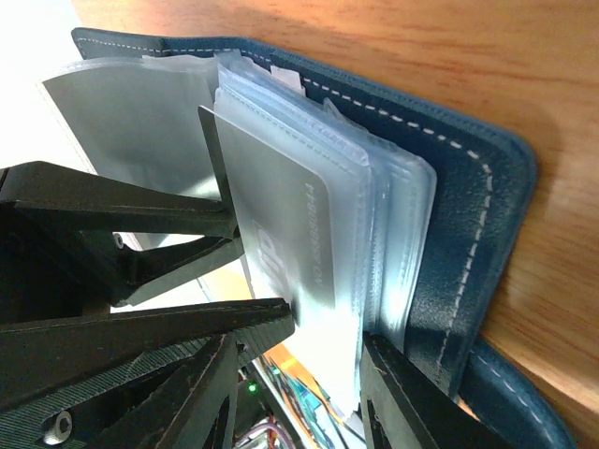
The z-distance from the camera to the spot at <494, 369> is 0.065 m.
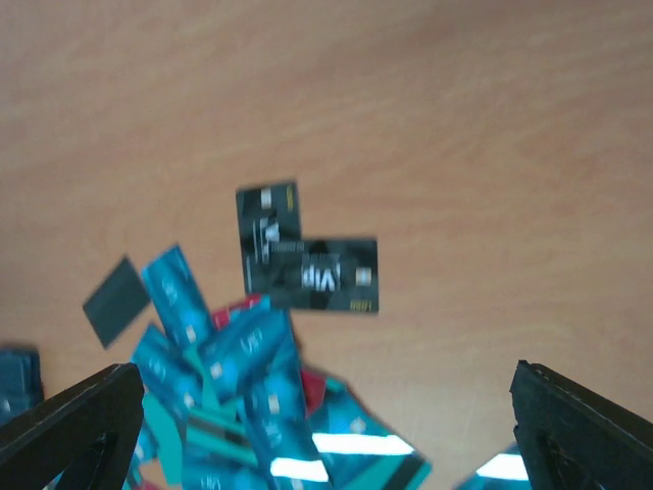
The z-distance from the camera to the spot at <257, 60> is 0.309 m.
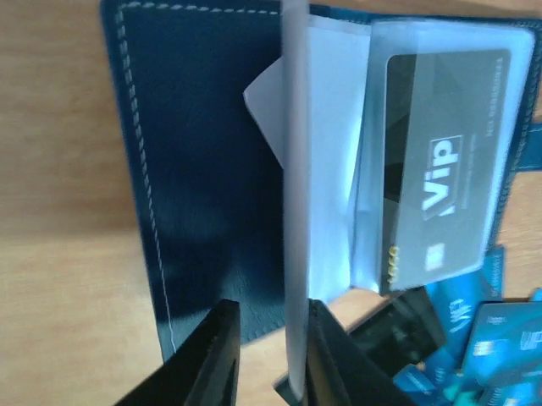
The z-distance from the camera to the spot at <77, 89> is 0.089 m.
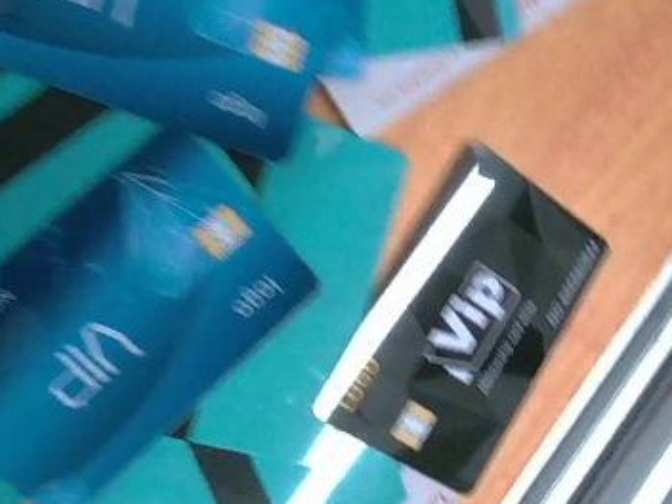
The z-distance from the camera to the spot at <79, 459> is 0.181 m.
